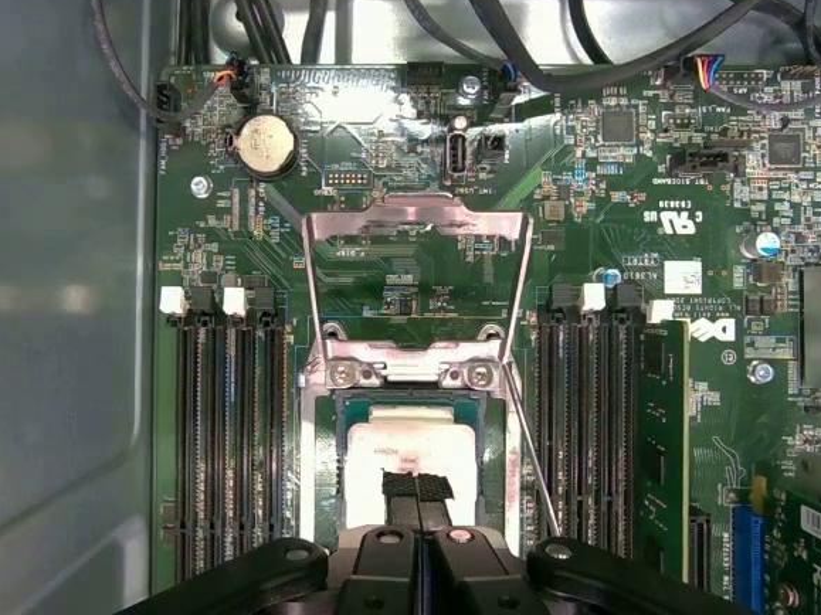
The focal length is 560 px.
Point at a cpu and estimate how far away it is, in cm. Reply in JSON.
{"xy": [411, 449], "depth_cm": 18.2}
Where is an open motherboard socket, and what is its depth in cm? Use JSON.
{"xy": [321, 461], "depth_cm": 19.5}
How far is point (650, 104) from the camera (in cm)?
19.7
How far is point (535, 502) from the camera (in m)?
0.19
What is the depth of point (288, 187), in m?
0.20
